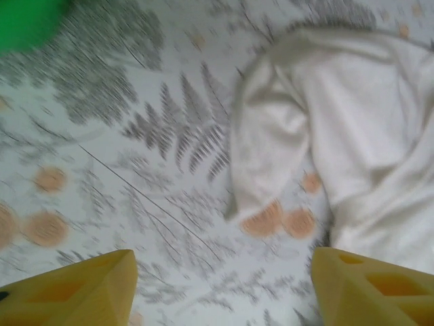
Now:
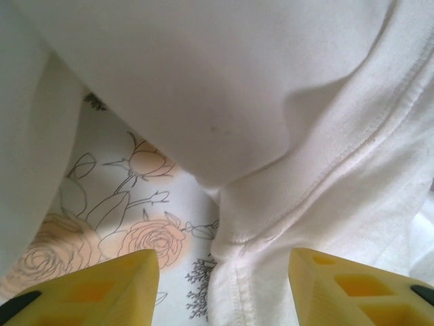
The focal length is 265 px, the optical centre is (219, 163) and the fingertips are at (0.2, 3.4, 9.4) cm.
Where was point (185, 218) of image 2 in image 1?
[315, 214]
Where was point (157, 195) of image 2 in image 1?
[307, 200]
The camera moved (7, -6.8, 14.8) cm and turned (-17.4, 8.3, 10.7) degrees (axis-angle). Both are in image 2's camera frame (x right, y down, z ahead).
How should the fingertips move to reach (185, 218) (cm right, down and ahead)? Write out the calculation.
In image 1: (315, 214)
Lens distortion: small
Without the rotation = (315, 214) rotated by (17.4, -8.3, -10.7) degrees = (273, 118)
Disparity in y = 118 - 218 = -100 px
Pixels from centre = 118 - 163 = -45 px
Depth = (focal length × move down - pixels from centre × move ahead) / disparity = (265 × (-6.8) - (-45) × 14.8) / (-100) = (-1802 - (-666)) / (-100) = -1136 / (-100) = 11.4 cm
Right of the camera = (x - centre x) × depth / focal length = (185 - 219) × 11.4 / 265 = -1.5 cm
Down from the camera = (y - centre y) × depth / focal length = (218 - 163) × 11.4 / 265 = 2.4 cm
From the fingertips = (right, down, depth) - fingertips = (-1.5, 2.4, 11.4) - (0.2, 3.4, 9.4) = (-1.7, -1.0, 2.0) cm
If I closed now, would that point be between the fingertips? no
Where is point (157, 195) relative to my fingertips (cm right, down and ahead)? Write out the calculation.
In image 1: (307, 200)
Lens distortion: small
Without the rotation = (307, 200) rotated by (17.4, -8.3, -10.7) degrees = (265, 106)
Disparity in x = 265 - 157 = 108 px
Pixels from centre = 265 - 219 = 46 px
Depth = (focal length × move right - pixels from centre × move ahead) / disparity = (265 × 7 - 46 × 14.8) / 108 = (1855 - 680.8) / 108 = 1174.2 / 108 = 10.9 cm
Right of the camera = (x - centre x) × depth / focal length = (157 - 219) × 10.9 / 265 = -2.6 cm
Down from the camera = (y - centre y) × depth / focal length = (195 - 163) × 10.9 / 265 = 1.3 cm
From the fingertips = (right, down, depth) - fingertips = (-2.6, 1.3, 10.9) - (0.2, 3.4, 9.4) = (-2.8, -2.1, 1.5) cm
If I closed now, would that point be between the fingertips? no
